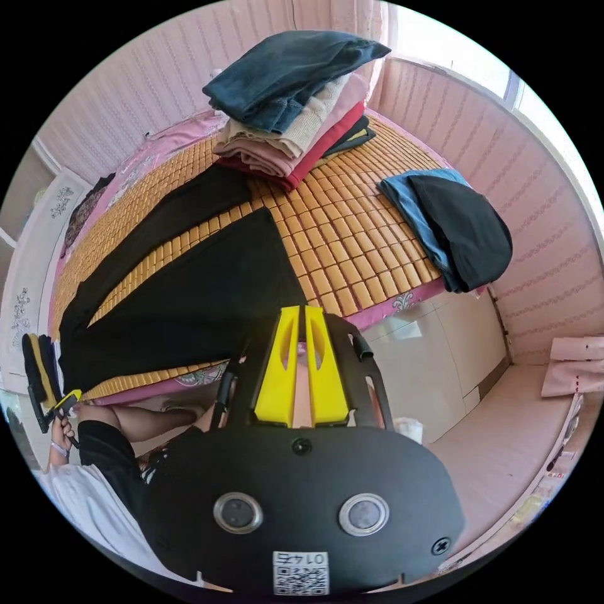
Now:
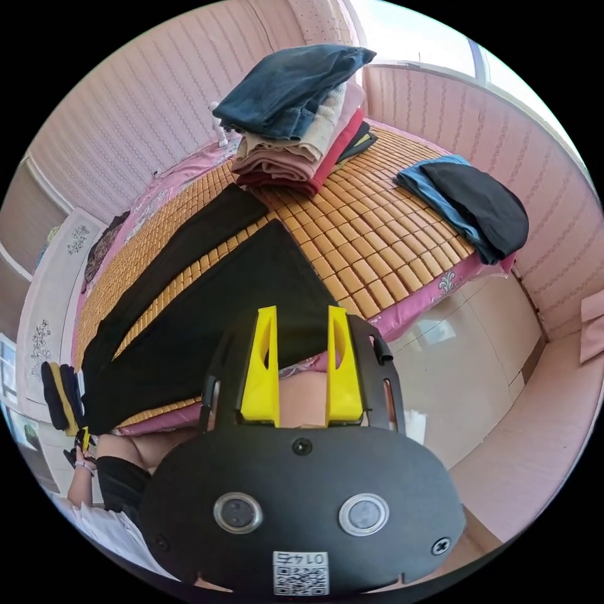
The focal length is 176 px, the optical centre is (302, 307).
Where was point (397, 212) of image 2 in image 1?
[369, 224]
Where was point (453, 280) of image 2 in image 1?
[411, 300]
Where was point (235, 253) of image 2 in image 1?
[204, 243]
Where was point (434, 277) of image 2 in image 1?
[388, 297]
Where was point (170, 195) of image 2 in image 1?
[155, 163]
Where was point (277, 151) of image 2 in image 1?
[258, 141]
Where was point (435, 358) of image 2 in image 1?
[394, 357]
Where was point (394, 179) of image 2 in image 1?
[378, 185]
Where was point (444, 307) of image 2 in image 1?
[411, 311]
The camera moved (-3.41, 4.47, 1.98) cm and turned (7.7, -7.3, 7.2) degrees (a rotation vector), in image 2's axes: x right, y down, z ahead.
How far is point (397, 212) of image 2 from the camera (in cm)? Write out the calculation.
Same point in image 1: (369, 224)
Lens distortion: too large to triangulate
Depth ≈ 27.4 cm
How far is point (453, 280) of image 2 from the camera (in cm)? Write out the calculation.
Same point in image 1: (411, 300)
Lens distortion: too large to triangulate
Depth ≈ 24.4 cm
